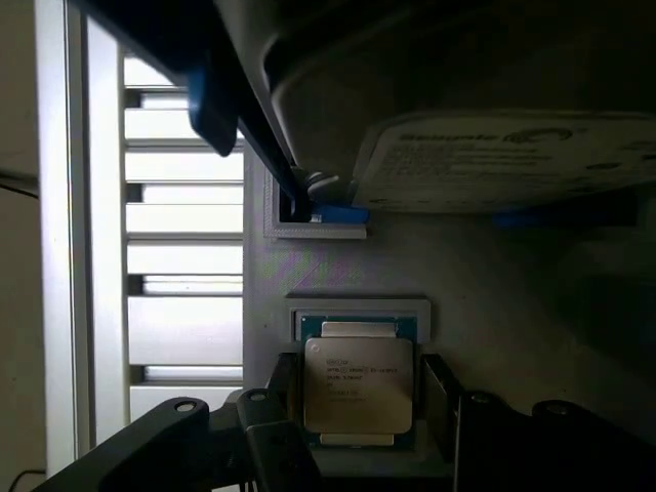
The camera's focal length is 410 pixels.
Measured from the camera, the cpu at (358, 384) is 15.2 cm away.
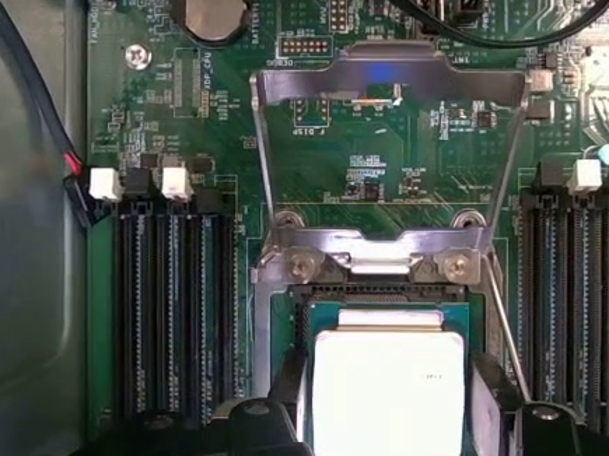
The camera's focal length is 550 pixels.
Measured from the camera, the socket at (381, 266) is 16.4 cm away.
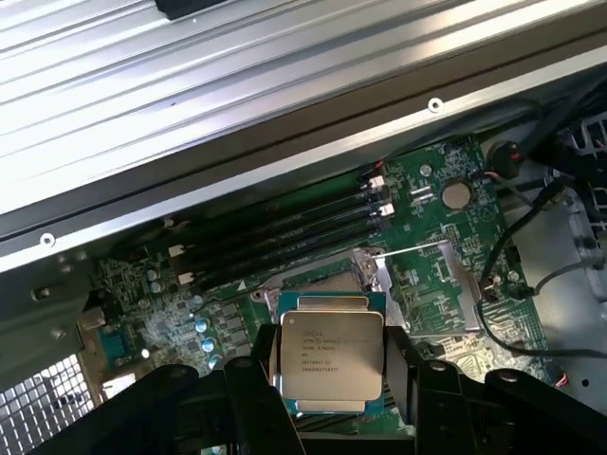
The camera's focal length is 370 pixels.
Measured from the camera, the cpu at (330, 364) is 13.6 cm away.
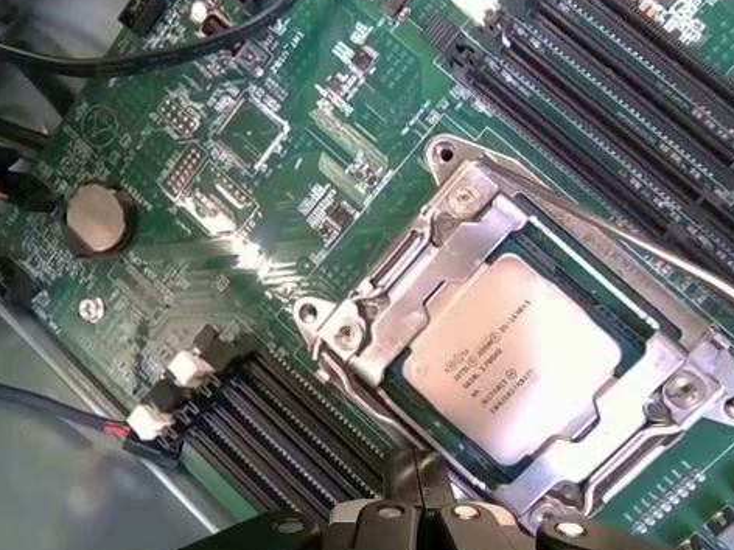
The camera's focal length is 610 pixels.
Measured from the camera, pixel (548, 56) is 15.1 cm away.
